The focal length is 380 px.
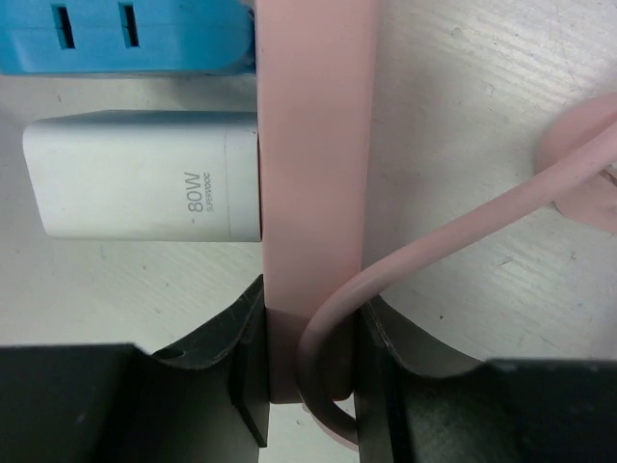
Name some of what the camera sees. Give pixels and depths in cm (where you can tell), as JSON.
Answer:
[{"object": "pink socket strip", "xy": [313, 145], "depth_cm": 9.2}, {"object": "pink cable", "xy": [463, 230]}]

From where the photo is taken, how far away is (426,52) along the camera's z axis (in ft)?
0.383

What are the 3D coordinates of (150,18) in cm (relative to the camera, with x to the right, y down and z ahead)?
(-3.3, -4.3, 7.4)

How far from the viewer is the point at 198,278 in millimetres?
175

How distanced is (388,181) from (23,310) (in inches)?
9.01

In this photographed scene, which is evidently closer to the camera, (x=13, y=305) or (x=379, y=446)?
(x=379, y=446)

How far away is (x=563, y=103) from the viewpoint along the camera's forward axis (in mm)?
111

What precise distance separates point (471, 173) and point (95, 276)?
0.185 m

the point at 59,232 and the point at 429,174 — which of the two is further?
the point at 429,174

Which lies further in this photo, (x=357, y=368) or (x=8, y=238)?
(x=8, y=238)

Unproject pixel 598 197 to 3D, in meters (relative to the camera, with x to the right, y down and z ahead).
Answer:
(0.087, -0.012, 0.116)

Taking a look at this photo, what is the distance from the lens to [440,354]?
7.8cm

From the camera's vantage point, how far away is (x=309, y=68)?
0.086m

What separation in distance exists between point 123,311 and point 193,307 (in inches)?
1.76

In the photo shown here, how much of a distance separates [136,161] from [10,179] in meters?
0.149

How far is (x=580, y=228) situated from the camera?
0.395 ft

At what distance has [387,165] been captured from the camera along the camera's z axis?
0.434 ft

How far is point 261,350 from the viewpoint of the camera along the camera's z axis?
10.7cm
